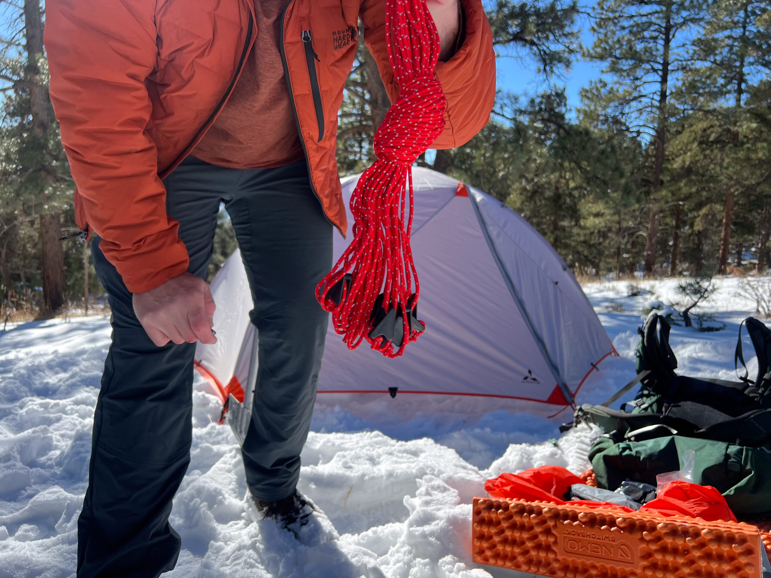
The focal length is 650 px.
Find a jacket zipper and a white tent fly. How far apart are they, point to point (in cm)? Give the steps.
Jacket zipper: pixel (218, 105), depth ≈ 125.0 cm
White tent fly: pixel (461, 310), depth ≈ 313.5 cm
Difference across the image ≈ 82.7 cm
Depth difference = 313.5 − 125.0 = 188.5 cm
Distance = √(difference across the image² + depth difference²) = √(82.7² + 188.5²) = 205.8 cm
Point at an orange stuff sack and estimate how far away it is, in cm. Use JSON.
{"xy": [691, 501], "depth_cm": 153.8}
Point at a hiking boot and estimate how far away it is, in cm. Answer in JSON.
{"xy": [286, 511], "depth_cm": 166.3}
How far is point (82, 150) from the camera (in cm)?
109.0
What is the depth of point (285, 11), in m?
1.261
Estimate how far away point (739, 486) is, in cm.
164.6
